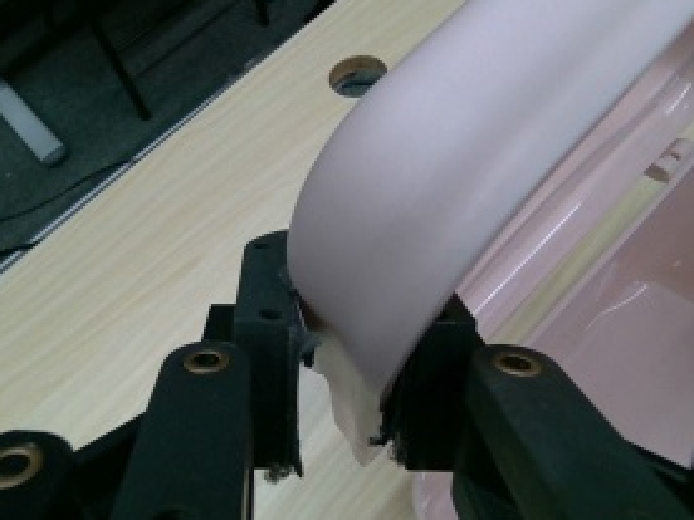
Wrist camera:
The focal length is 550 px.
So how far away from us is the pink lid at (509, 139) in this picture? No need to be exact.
0.07m from the camera.

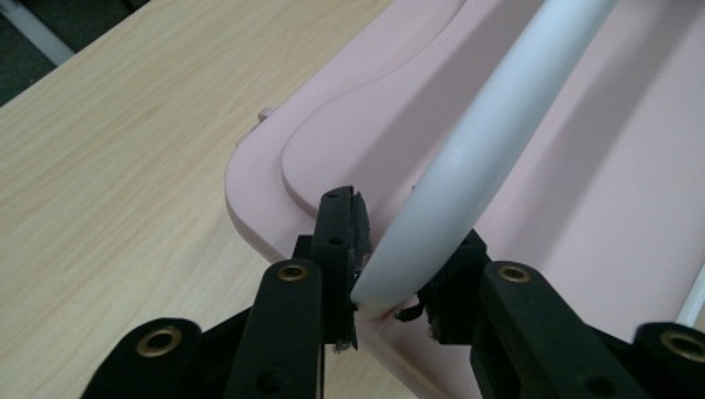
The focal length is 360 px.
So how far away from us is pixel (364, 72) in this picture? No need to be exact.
0.17m from the camera.

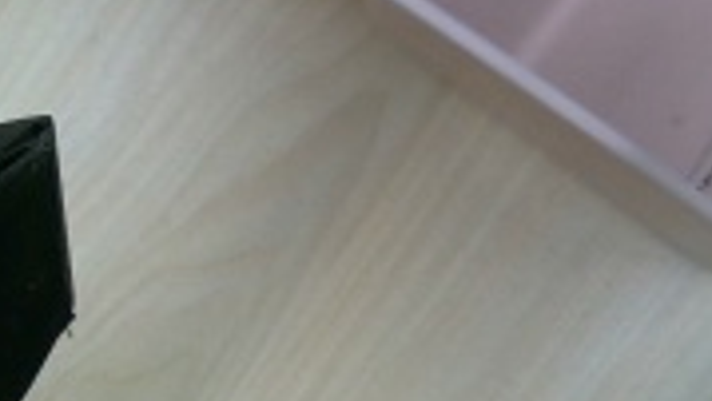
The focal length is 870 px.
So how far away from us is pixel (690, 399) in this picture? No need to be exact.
0.25m from the camera.

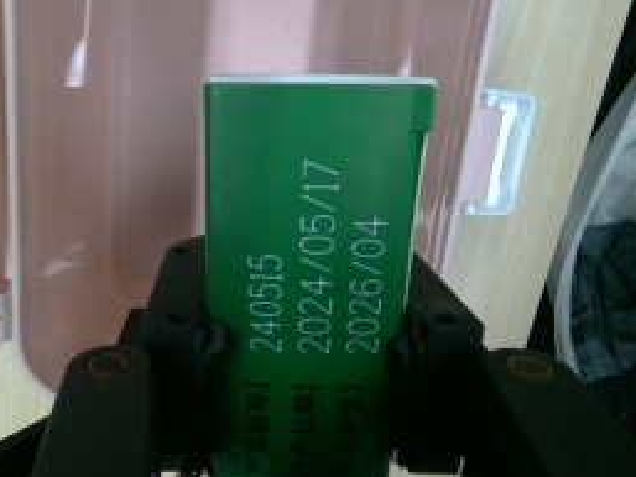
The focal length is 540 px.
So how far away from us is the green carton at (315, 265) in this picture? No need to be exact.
0.08m from the camera.

